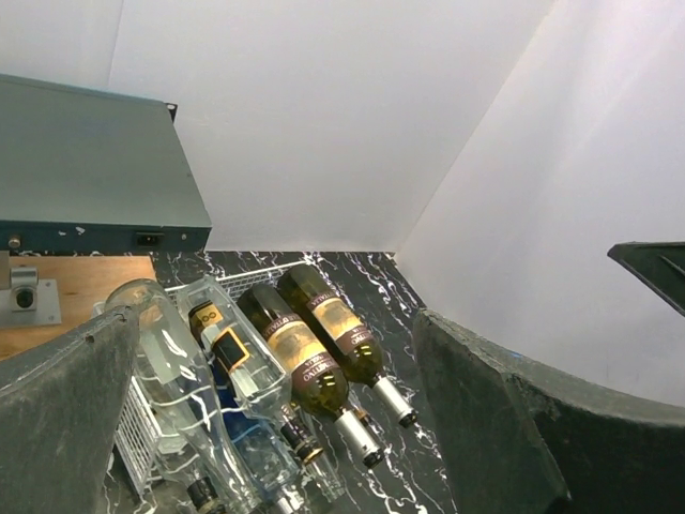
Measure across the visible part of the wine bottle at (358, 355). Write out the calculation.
Real size ≈ 29.1 cm
Opposite edges: (290, 269), (412, 423)
Apparent size = √((412 - 290)² + (423 - 269)²) = 196 px
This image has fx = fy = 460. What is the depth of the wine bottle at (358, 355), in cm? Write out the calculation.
Depth = focal length × real size / apparent size = 460 × 29.1 / 196 = 68.3 cm
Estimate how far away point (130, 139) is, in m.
0.600
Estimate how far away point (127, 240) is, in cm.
50.2
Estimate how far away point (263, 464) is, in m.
0.594
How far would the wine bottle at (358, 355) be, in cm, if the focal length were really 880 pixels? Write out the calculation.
Depth = focal length × real size / apparent size = 880 × 29.1 / 196 = 130.7 cm
